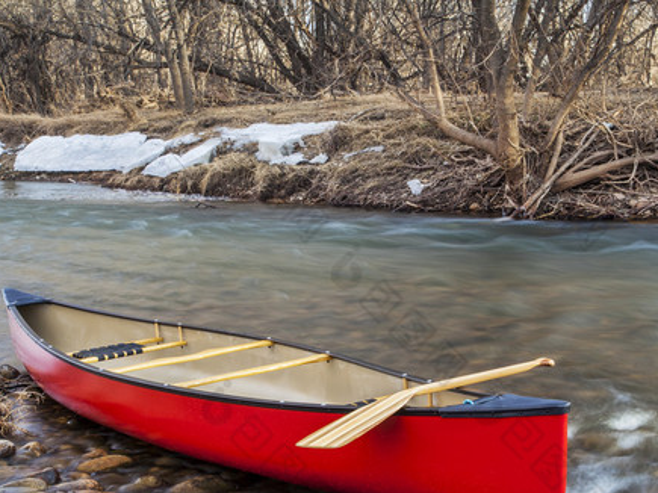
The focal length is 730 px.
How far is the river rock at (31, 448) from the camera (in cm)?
407.0
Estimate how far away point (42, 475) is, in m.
3.746
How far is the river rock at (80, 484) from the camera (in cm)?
366.4
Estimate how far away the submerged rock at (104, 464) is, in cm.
395.3
